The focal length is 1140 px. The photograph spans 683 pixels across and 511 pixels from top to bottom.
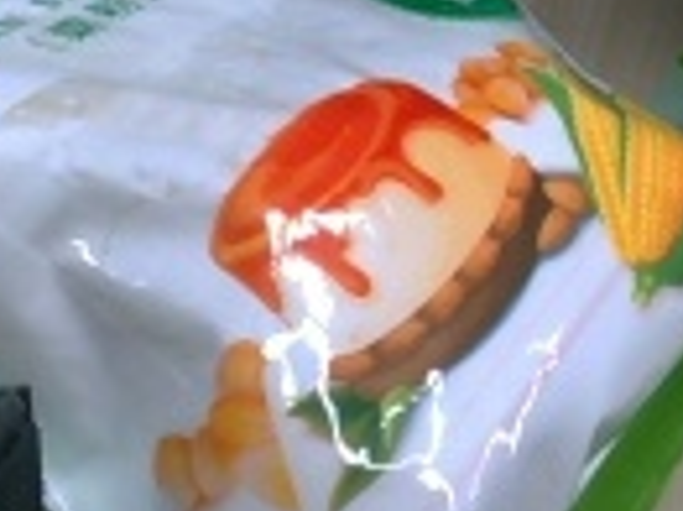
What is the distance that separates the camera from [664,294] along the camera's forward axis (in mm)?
148

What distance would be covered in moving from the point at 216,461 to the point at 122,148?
0.127ft

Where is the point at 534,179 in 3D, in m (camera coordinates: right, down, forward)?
(0.024, -0.009, 0.144)

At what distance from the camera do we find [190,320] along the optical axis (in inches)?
5.03

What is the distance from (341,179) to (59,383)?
41mm

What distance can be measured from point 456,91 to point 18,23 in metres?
0.06

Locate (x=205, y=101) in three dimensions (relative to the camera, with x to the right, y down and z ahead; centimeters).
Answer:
(-1.7, -1.9, 14.1)

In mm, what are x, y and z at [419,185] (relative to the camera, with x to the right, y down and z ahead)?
(9, -8, 138)

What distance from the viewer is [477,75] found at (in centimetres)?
15.2

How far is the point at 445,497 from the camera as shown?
4.89 inches

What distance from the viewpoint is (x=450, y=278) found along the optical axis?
13.4 cm

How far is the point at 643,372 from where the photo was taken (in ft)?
0.48

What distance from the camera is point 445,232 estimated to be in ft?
0.45

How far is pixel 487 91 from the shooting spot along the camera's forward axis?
15.0 centimetres

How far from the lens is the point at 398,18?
164 mm
